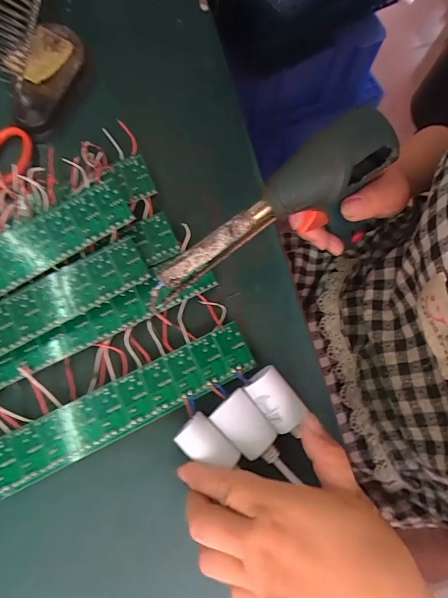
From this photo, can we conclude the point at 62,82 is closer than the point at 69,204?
No

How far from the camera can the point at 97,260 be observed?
11.28 inches

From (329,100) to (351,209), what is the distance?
747mm

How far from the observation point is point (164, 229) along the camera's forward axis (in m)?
0.306

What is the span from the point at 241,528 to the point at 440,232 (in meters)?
0.210

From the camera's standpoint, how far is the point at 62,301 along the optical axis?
27.9 cm

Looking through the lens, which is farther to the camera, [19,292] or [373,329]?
[373,329]

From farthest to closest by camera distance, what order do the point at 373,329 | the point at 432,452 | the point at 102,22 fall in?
the point at 102,22 → the point at 373,329 → the point at 432,452

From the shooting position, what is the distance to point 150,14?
372mm

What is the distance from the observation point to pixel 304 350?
31.8 cm

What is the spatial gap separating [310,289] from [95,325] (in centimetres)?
21.9

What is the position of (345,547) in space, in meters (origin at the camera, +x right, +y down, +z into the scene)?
(0.059, 0.121, 0.193)

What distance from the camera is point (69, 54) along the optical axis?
1.114 feet

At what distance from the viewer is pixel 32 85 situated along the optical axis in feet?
1.080

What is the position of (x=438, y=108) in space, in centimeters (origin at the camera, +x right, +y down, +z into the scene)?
(68.5, -60.9, 119.2)

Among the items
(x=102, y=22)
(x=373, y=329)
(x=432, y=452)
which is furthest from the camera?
(x=102, y=22)

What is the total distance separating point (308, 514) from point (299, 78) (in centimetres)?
77.5

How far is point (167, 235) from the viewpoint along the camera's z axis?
305 mm

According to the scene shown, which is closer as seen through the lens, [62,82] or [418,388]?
[418,388]

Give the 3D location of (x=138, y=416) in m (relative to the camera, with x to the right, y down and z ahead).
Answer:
(-0.062, 0.085, 0.282)

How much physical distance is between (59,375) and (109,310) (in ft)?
0.201

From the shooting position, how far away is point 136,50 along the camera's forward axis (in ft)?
1.334

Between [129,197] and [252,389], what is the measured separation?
0.183 m
